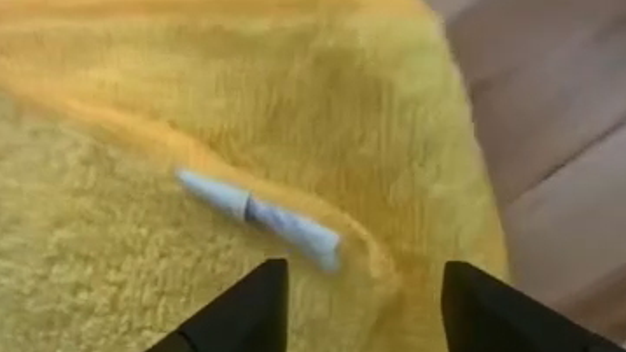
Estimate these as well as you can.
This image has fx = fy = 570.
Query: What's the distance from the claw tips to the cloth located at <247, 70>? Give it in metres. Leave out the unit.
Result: 0.055
